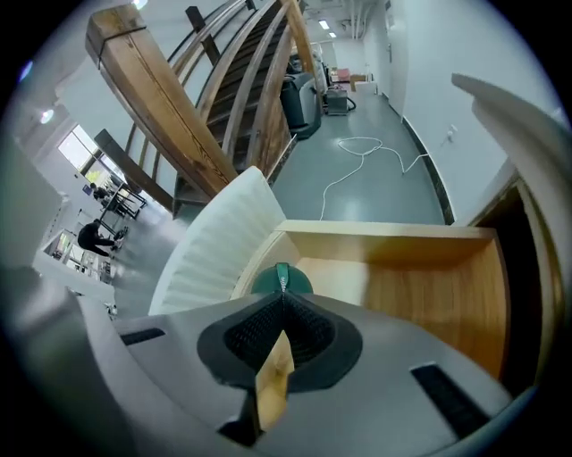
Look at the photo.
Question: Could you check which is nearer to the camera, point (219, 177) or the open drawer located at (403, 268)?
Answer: Pretty sure it's the open drawer located at (403, 268).

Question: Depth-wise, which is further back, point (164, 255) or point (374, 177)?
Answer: My answer is point (164, 255).

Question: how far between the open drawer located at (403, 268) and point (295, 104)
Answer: roughly 1628mm

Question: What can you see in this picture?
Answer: My gripper is over an open wooden drawer with a white front, with a wooden staircase, a hallway with a white cable on its floor, and a person in dark clothes bending over in the background.

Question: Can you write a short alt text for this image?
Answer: Fisheye view of a gripper above an open wooden drawer, near a staircase and a hallway.

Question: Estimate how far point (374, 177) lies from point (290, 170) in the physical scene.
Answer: It comes to 722mm.

